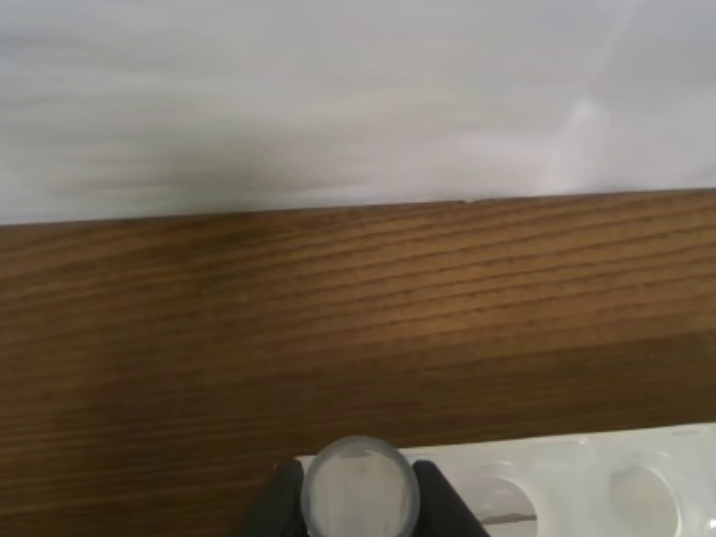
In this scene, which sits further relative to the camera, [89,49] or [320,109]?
[320,109]

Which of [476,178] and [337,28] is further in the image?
[476,178]

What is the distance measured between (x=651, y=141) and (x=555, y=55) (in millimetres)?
78

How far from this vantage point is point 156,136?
0.773 ft

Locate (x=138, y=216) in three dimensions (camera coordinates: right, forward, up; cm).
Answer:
(-10.2, 27.1, 2.4)

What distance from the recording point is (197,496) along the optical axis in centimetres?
20.4

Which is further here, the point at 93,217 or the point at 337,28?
the point at 93,217

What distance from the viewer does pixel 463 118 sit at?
0.801 feet

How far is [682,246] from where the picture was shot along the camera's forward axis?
275 mm

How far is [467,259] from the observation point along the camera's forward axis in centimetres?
26.6

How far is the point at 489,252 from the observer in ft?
0.880

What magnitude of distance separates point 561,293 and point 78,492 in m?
0.207

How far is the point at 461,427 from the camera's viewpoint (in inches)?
8.74

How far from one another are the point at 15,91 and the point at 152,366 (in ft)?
0.371

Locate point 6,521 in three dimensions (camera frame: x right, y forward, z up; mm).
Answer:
(-121, 197, -87)

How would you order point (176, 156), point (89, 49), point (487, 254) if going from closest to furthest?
point (89, 49) < point (176, 156) < point (487, 254)

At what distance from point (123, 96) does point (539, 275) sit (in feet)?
0.613

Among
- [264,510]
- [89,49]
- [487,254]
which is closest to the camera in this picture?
[264,510]

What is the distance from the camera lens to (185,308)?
246 mm

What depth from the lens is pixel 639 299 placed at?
258mm

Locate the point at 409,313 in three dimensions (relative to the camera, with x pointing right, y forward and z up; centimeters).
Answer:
(2.2, 24.9, -1.9)

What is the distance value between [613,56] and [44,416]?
25.6 cm

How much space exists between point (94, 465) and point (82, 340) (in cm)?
5.2
